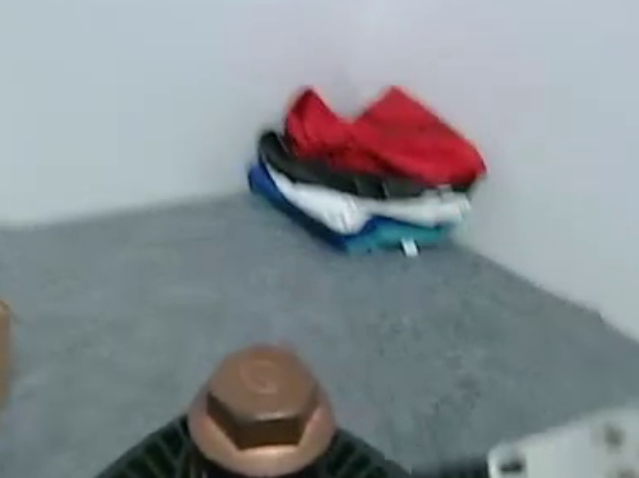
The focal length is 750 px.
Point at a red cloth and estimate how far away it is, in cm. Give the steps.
Position in the image: (395, 139)
Opposite edges: (289, 114), (472, 146)
Apparent size = √((472 - 289)² + (146 - 114)²) = 186 px
Actual size ≈ 17.9 cm
Depth = focal length · actual size / apparent size = 750 · 17.9 / 186 = 72.2 cm
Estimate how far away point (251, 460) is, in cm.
11.1
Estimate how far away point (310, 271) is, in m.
0.62
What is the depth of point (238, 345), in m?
0.50
